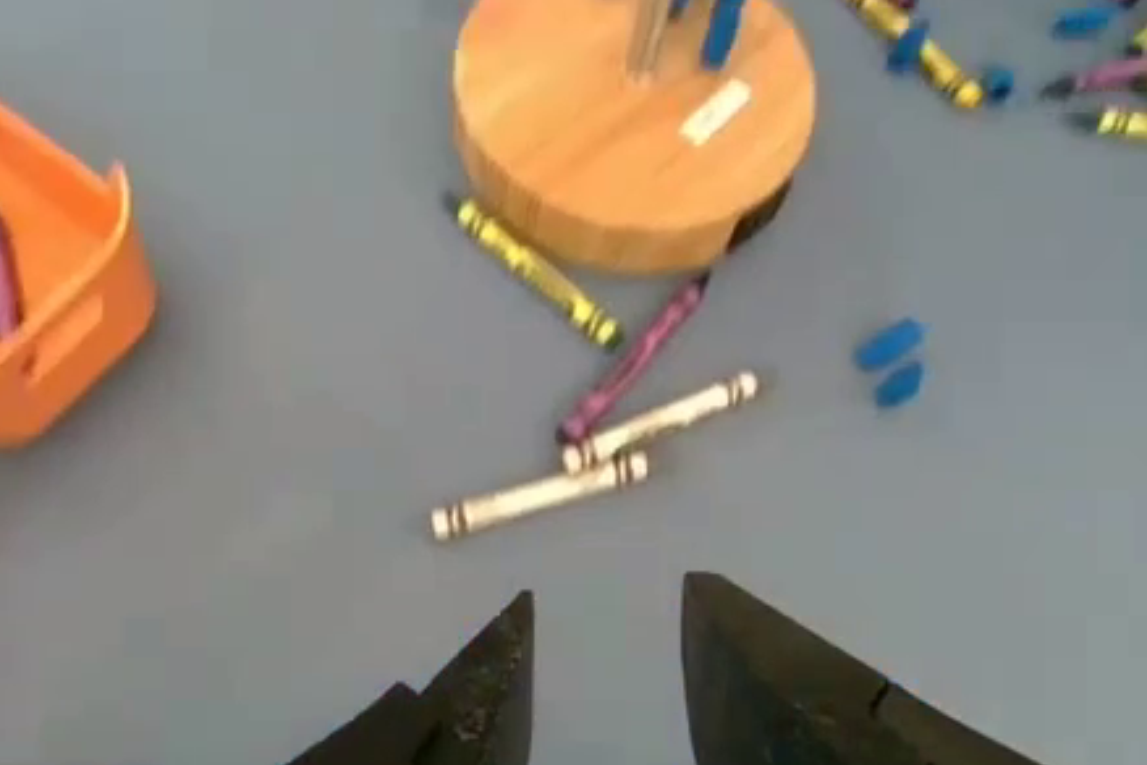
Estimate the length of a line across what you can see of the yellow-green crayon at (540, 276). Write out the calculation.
Actual size ≈ 9.1 cm
Opposite edges: (446, 195), (619, 344)
Apparent size = √((619 − 446)² + (344 − 195)²) = 228 px
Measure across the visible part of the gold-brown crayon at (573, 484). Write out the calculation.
Actual size ≈ 7.9 cm
Opposite edges: (433, 527), (649, 462)
Apparent size = √((649 − 433)² + (527 − 462)²) = 226 px
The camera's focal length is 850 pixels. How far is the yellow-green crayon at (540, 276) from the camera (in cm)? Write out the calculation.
Depth = focal length × actual size ÷ apparent size = 850 × 9.1 ÷ 228 = 33.9 cm
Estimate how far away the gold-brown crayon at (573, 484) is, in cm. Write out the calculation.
Depth = focal length × actual size ÷ apparent size = 850 × 7.9 ÷ 226 = 29.7 cm
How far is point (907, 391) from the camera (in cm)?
31.1
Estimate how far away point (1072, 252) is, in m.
0.35
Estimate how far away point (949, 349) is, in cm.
32.9
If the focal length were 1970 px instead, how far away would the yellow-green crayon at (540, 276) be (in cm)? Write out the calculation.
Depth = focal length × actual size ÷ apparent size = 1970 × 9.1 ÷ 228 = 78.6 cm
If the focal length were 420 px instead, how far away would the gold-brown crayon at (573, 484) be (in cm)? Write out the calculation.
Depth = focal length × actual size ÷ apparent size = 420 × 7.9 ÷ 226 = 14.7 cm
